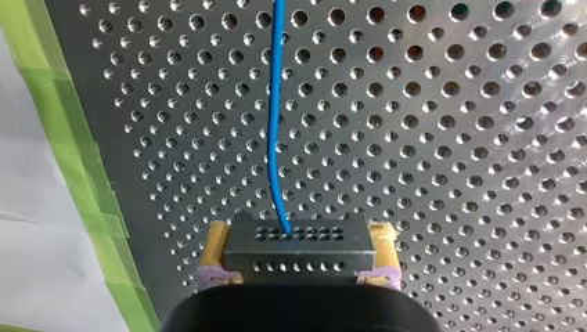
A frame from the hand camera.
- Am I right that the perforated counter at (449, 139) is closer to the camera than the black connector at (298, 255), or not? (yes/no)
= no
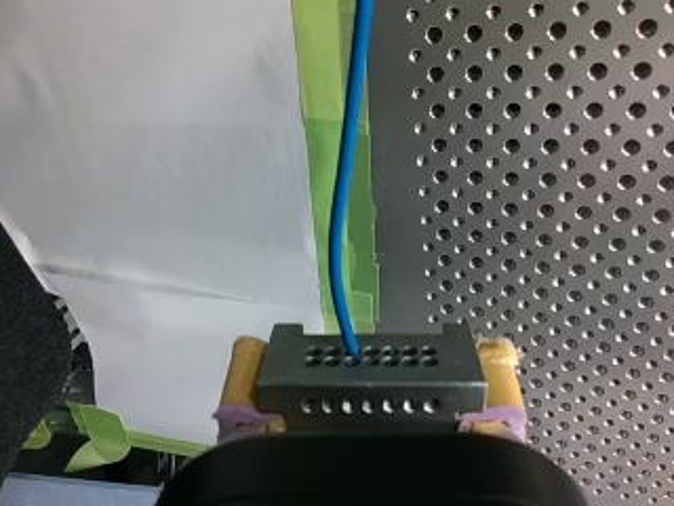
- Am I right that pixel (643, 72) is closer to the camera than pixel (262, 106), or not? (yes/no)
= yes
